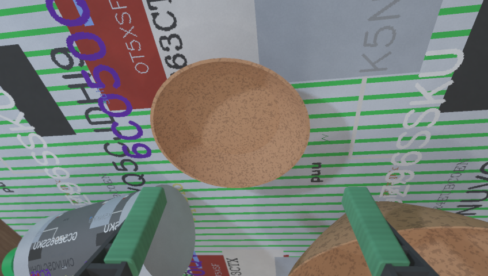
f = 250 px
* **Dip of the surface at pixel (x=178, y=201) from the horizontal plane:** 90°
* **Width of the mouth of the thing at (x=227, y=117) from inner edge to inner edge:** 8.7 centimetres
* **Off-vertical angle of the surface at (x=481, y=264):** 43°
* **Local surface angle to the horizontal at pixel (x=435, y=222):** 58°
